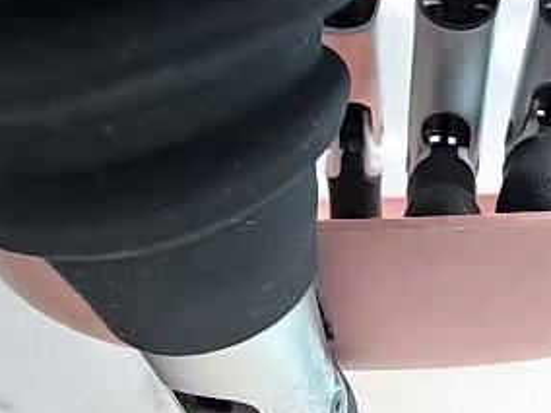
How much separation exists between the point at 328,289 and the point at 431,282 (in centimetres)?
1.7

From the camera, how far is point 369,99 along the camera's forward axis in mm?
155

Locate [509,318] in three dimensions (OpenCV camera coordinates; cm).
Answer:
(4.2, 2.0, 9.9)

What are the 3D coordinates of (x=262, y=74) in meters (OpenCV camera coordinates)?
(-0.001, -0.012, 0.055)

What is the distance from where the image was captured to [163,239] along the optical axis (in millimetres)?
61

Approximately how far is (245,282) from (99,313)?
0.064ft

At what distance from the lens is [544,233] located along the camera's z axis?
0.09 meters

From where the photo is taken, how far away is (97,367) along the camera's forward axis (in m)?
0.48

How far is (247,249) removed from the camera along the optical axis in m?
0.07

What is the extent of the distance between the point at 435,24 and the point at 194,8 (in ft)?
0.35

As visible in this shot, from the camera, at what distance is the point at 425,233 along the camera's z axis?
9.1cm

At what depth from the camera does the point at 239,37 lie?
0.166ft

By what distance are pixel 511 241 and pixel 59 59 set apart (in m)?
0.07

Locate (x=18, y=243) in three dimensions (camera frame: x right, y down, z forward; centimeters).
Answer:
(-2.4, 0.4, 6.2)

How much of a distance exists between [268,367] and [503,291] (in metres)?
0.04

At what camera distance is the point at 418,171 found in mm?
154

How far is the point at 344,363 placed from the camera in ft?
0.35

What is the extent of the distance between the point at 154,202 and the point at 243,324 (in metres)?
0.03
